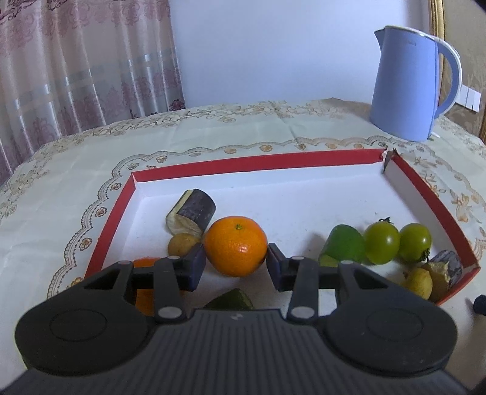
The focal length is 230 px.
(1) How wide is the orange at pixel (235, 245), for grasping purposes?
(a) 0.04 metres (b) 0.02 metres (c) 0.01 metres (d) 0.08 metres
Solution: a
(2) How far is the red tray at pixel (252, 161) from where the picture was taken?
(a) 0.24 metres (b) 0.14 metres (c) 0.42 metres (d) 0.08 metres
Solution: a
